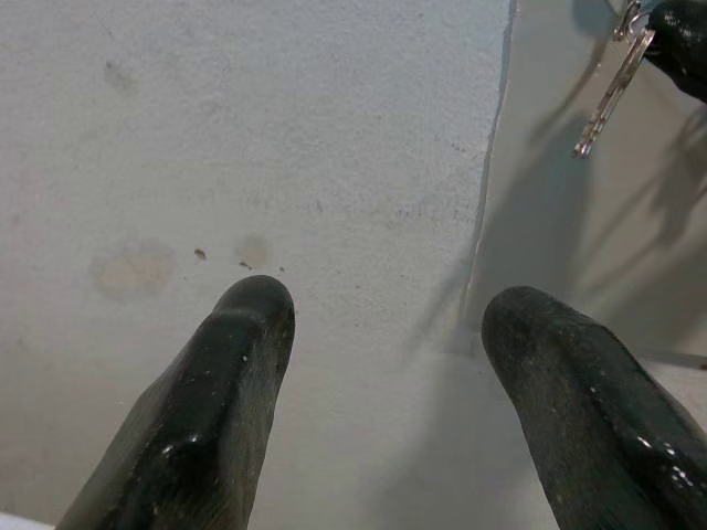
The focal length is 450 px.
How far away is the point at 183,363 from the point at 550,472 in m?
0.064

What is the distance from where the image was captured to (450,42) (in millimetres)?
238

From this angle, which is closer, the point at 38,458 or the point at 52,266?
the point at 52,266

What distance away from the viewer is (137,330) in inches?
14.06

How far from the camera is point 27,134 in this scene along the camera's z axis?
0.311 m

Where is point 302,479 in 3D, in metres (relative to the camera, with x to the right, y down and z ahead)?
(-0.047, 0.182, 0.381)

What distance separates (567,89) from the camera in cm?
23.4

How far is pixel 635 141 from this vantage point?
0.776 ft

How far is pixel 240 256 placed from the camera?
0.313 meters

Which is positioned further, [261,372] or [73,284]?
[73,284]

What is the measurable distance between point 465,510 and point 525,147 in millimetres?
283

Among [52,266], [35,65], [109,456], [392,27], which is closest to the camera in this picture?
[109,456]

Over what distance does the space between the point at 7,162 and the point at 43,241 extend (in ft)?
0.197

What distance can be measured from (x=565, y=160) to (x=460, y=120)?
61 millimetres

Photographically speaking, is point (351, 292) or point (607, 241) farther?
point (351, 292)

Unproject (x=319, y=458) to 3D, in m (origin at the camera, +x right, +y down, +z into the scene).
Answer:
(-0.031, 0.158, 0.368)

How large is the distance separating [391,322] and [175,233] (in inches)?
6.44

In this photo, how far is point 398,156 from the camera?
0.871ft

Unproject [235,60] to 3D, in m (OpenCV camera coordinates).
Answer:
(-0.072, -0.120, 0.264)

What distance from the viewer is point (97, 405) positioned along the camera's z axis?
15.69 inches

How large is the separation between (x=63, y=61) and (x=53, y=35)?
0.015 meters

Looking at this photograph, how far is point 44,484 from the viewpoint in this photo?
0.456 metres

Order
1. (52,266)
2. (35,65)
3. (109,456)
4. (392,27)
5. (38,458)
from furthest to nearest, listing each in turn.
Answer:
1. (38,458)
2. (52,266)
3. (35,65)
4. (392,27)
5. (109,456)
